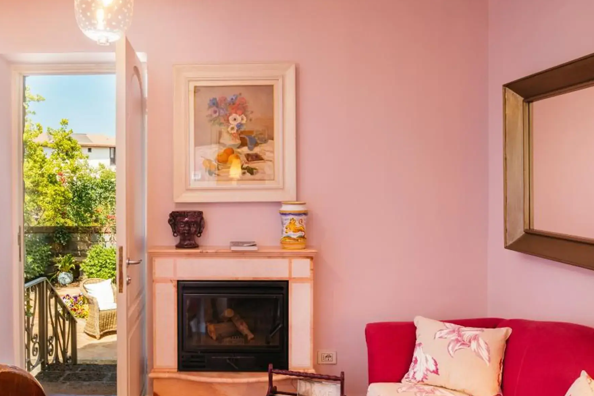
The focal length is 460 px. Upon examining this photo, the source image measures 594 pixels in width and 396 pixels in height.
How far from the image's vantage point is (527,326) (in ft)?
8.14

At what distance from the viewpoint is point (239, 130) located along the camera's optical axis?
10.0ft

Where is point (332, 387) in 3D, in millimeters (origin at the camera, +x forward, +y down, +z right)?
(2715, 1087, 189)

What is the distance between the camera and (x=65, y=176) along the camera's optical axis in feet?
10.8

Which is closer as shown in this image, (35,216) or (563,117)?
(563,117)

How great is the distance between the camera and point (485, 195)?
3271mm

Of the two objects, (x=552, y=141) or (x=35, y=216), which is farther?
(x=35, y=216)

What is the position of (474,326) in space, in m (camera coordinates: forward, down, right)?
(2.71, 0.71, 0.96)

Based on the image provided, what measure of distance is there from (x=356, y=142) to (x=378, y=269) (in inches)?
33.7

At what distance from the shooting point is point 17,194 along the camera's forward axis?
3155 millimetres

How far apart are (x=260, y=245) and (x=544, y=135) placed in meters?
1.74

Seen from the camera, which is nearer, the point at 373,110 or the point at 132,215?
the point at 132,215

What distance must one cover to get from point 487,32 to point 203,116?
196cm

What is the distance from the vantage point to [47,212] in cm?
329

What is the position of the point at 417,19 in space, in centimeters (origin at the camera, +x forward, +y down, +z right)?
(318, -118, 77)

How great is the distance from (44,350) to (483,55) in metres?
3.86

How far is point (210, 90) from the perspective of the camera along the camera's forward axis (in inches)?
119

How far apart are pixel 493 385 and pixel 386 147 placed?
1.51 metres

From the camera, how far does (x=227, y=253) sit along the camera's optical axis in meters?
2.90

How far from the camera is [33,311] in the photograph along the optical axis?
3305mm

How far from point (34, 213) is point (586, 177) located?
11.2 feet
